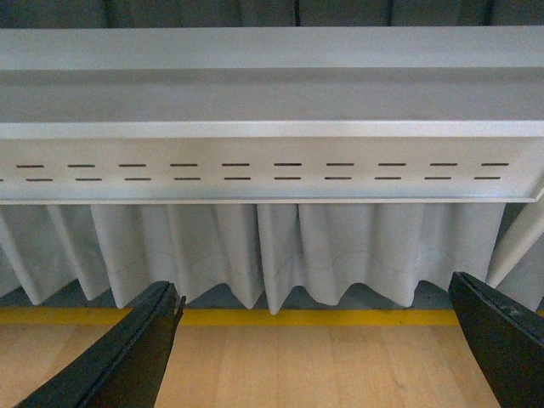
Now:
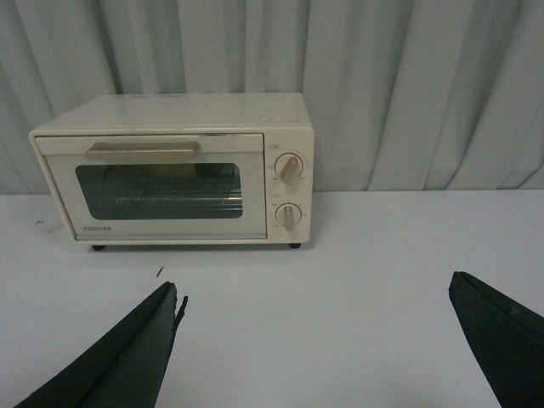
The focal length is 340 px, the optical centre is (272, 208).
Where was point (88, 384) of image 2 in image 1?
on the gripper
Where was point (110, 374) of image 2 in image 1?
on the gripper
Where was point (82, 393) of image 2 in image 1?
on the gripper
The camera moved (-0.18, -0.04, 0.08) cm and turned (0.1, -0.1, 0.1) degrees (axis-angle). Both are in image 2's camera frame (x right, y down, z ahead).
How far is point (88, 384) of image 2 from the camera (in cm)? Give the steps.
Match in image 1: it moves with the camera, so can't triangulate
Depth by eye ≈ 6.3 cm
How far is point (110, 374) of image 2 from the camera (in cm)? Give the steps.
Match in image 1: it moves with the camera, so can't triangulate
Depth by eye ≈ 6.7 cm
